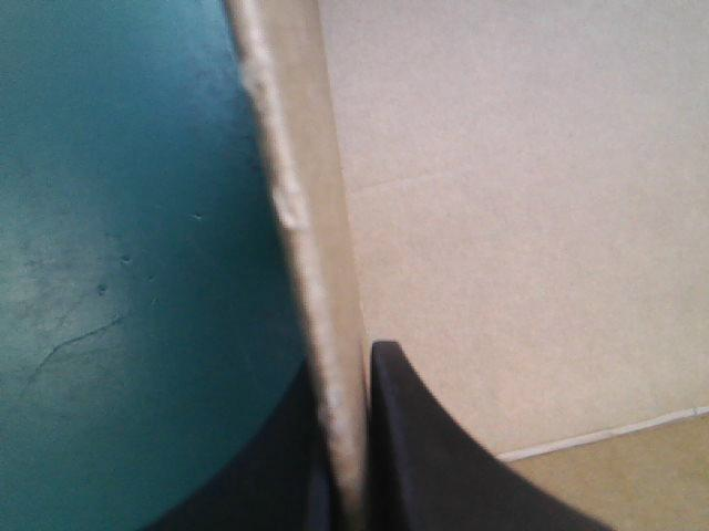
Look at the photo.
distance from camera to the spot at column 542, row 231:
19.3 cm
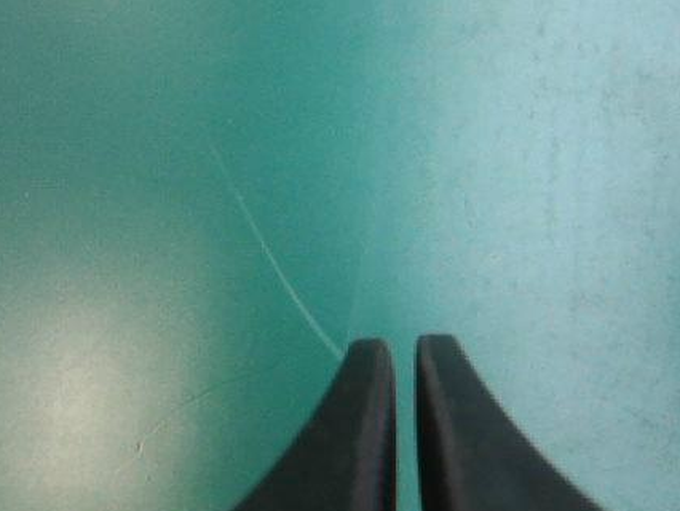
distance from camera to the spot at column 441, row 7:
30.6 cm
